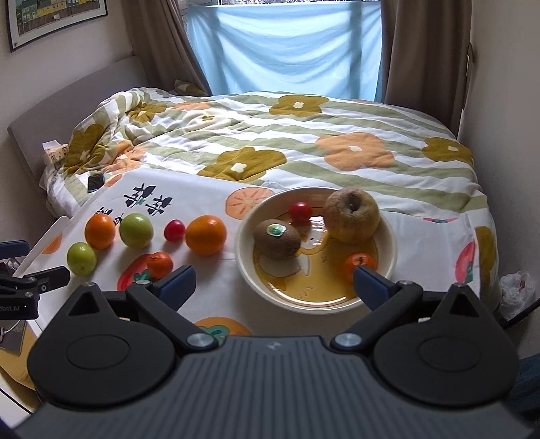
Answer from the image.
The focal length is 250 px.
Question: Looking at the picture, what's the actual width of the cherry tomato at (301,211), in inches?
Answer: That'd be about 1.3 in.

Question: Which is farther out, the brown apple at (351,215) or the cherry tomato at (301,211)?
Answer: My answer is the cherry tomato.

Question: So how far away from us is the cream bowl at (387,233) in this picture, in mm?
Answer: About 297 mm from the camera.

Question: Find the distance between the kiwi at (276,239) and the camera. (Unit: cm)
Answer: Somewhere near 29.5 cm.

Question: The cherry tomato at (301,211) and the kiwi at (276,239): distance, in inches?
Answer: approx 2.8 in

